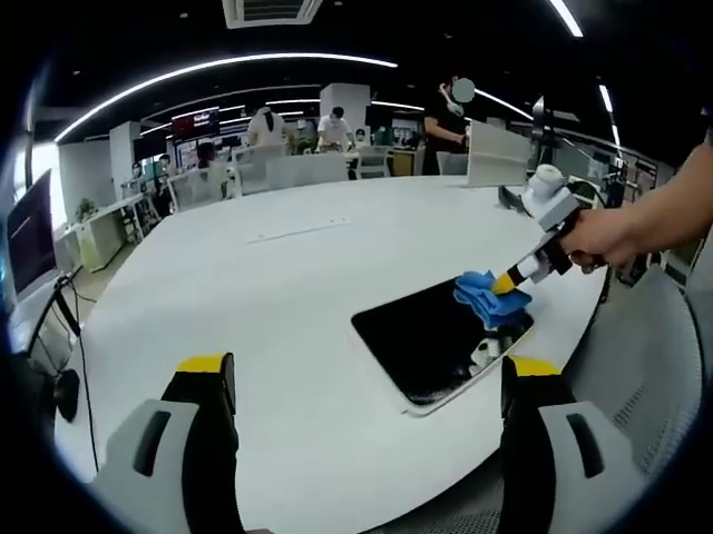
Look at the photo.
Looking at this photo, what's the depth of point <179, 139>? (in inches) Answer: Estimated at 70.6 inches.
How far apart, point to point, are point <458, 363> and point <179, 139>? (in inches) Answer: Close to 123.5 inches.
Now find how far point <277, 260> is from point <496, 151>. (in inches) Answer: I get 51.1 inches.
I'm wondering how far point <196, 211> is from point <469, 392>. (in inches) Answer: Roughly 51.0 inches in a straight line.
Camera-to-point <496, 151> range? (in inches) Answer: 43.3 inches.
Compute the depth of point <277, 260> in camera coordinates. (in inches) Answer: Depth: 19.0 inches.
